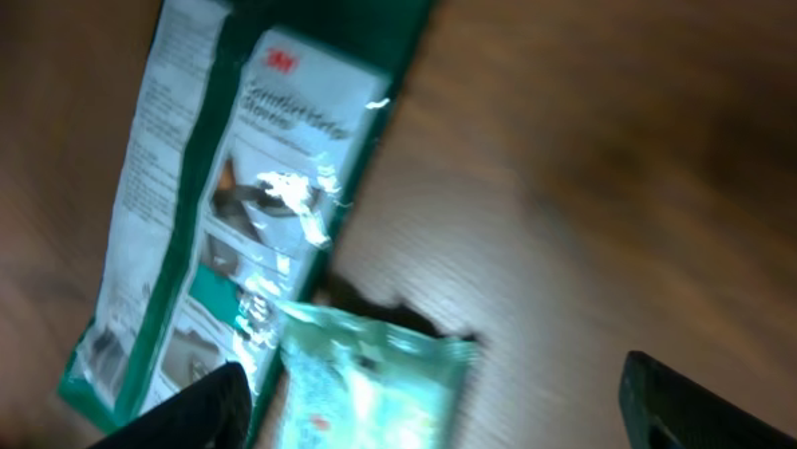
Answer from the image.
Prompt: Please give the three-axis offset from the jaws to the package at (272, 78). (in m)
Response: Left 0.066 meters / up 0.056 meters / forward 0.123 meters

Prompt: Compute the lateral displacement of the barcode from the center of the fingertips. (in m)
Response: Left 0.184 meters

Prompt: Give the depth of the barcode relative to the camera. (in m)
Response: 0.250 meters

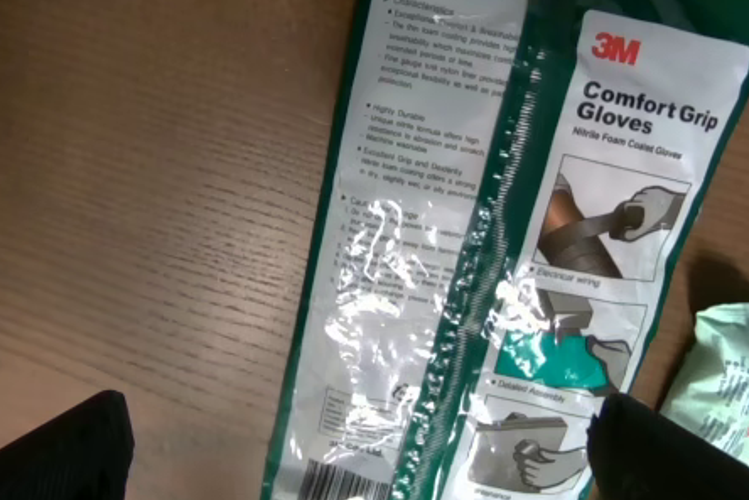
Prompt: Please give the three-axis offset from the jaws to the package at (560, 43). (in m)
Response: Right 0.067 meters / up 0.048 meters / forward 0.115 meters

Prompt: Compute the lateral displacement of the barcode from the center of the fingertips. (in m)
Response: Left 0.005 meters

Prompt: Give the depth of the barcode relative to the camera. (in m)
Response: 0.228 meters

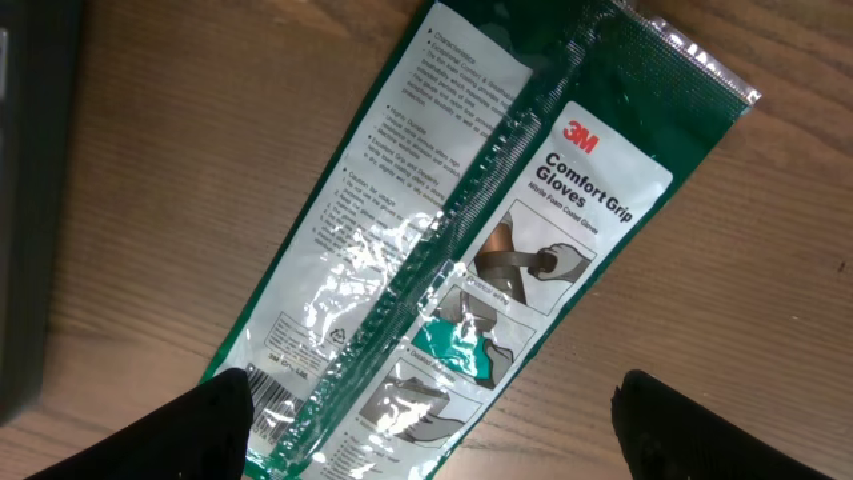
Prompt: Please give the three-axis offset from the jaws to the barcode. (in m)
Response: Left 0.085 meters / down 0.117 meters / forward 0.105 meters

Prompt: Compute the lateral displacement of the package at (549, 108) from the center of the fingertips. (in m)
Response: Right 0.053 meters

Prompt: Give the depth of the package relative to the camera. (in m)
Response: 0.189 meters

